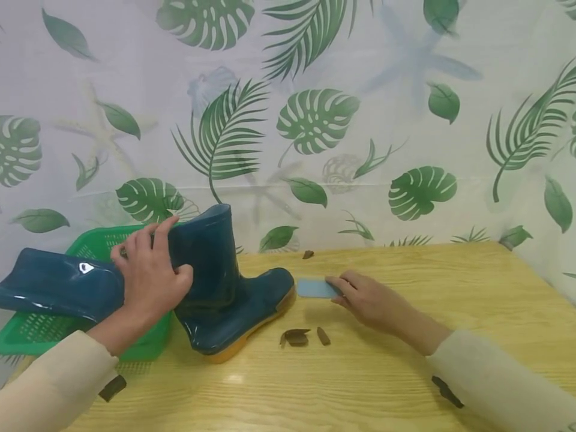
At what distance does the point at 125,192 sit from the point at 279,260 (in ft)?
1.279

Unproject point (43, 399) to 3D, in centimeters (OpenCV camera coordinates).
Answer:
(-23.6, 19.7, 27.9)

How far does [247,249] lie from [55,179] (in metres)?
0.449

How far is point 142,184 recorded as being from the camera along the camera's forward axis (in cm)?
65.1

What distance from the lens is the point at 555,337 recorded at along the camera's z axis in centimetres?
56.2

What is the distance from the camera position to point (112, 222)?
27.42 inches

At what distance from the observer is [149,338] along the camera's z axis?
53.3cm

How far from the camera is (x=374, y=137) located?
602 mm

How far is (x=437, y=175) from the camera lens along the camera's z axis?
26.31 inches

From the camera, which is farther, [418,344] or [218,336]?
[218,336]

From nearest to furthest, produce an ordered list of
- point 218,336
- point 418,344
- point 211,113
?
point 418,344 → point 218,336 → point 211,113

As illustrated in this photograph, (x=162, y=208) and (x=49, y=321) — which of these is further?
(x=162, y=208)

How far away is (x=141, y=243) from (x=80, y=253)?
346 millimetres

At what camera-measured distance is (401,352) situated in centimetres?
53.3

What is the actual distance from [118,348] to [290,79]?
510 mm

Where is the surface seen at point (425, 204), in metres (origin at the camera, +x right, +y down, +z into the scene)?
(0.299, -0.027, 0.712)

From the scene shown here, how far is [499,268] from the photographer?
713 mm

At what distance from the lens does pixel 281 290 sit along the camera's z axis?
594mm

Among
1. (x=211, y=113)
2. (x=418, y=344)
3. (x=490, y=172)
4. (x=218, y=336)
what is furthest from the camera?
(x=490, y=172)

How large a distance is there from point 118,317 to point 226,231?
19.6 centimetres

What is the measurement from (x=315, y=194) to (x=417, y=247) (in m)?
0.306

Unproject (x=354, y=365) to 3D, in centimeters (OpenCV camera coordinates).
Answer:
(10.6, 26.8, 51.5)

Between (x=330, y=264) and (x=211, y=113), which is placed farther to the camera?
(x=330, y=264)
